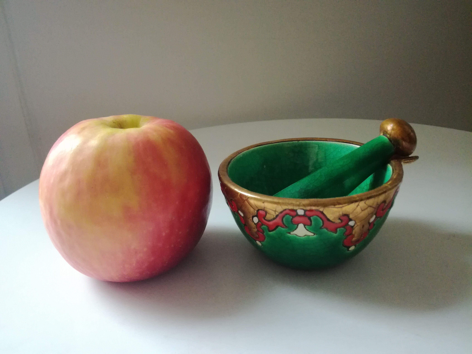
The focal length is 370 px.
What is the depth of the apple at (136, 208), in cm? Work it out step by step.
Endpoints: (39, 197), (211, 197)
Physical size ≈ 8.4 cm
Apparent size = 211 - 39 = 172 px
Depth = focal length × physical size / apparent size = 370 × 8.4 / 172 = 18.1 cm
